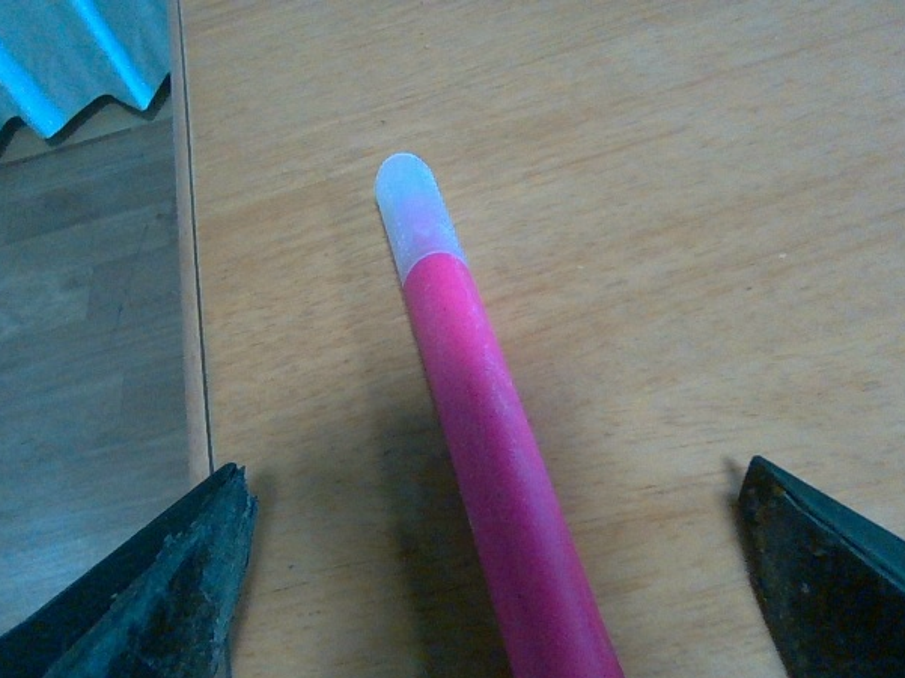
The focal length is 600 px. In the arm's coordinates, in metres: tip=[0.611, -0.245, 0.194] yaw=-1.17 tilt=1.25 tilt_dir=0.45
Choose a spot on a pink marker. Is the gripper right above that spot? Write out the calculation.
Pink marker: at (566, 669)
Spot straight below the gripper: (490, 479)
Offset right in the picture ~ 0.009 m
Offset up in the picture ~ -0.030 m
Picture right, in the arm's axes = (cos(yaw), sin(yaw)) = (cos(-1.17), sin(-1.17)) = (0.390, -0.921)
Picture up, in the arm's axes = (-sin(yaw), cos(yaw)) = (0.921, 0.390)
Move = offset right * picture right + offset up * picture up = 0.009 * (0.390, -0.921) + (-0.030) * (0.921, 0.390) = (-0.024, -0.020) m
Goal = tip + move = (0.611, -0.245) + (-0.024, -0.020) = (0.587, -0.265) m
Distance to move = sqrt((-0.024)**2 + (-0.020)**2) = 0.031 m
Lined up (within 0.02 m)? 0.031 >= 0.02, so no
